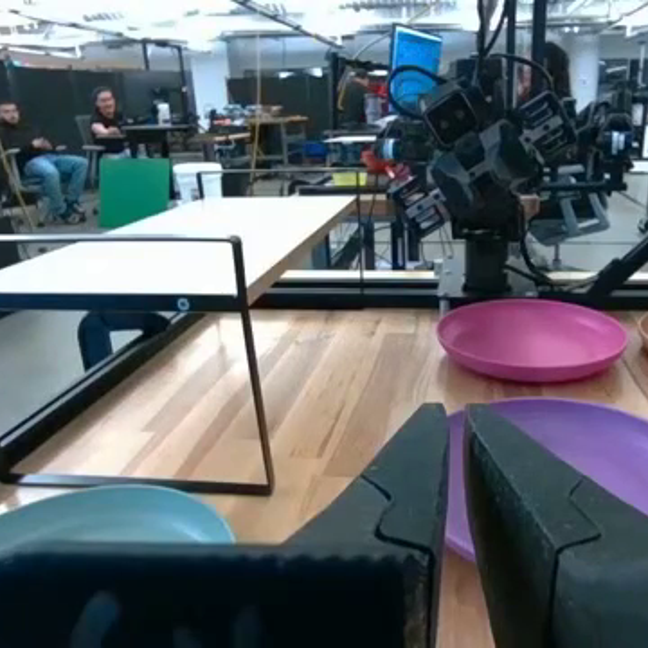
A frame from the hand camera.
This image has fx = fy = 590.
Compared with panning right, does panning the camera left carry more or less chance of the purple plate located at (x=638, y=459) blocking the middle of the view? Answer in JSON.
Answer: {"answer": "less"}
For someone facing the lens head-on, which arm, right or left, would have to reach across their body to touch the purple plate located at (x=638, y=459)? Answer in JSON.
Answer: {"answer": "right"}
